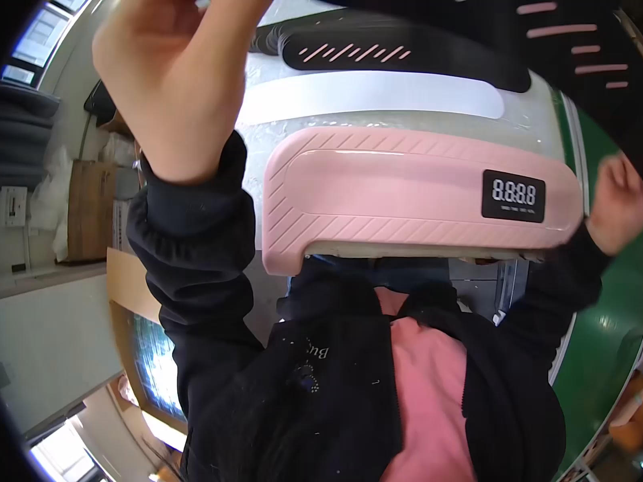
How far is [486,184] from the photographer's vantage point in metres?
0.24

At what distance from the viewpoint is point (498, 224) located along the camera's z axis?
24.6cm

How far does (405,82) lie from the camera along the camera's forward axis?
28.9 centimetres

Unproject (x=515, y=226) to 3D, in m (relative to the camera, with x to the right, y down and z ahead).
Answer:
(0.245, -0.018, 0.244)

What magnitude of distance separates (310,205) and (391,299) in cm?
23.9

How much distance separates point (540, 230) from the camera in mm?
238

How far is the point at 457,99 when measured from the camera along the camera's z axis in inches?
11.02

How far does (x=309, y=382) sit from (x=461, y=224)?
0.24 meters

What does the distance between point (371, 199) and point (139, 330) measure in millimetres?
1195

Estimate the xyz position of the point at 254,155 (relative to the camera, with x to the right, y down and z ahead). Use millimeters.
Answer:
(-99, -122, 333)

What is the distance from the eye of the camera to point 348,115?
1.011 ft

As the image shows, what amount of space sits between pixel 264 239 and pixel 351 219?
0.351 feet

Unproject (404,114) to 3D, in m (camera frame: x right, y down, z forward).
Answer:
(0.113, -0.178, 0.299)

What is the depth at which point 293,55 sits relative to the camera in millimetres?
294

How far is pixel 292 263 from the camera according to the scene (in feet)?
0.97

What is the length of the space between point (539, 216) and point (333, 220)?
279 millimetres

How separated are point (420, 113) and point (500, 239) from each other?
0.668ft

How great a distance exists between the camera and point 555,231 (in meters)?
0.23
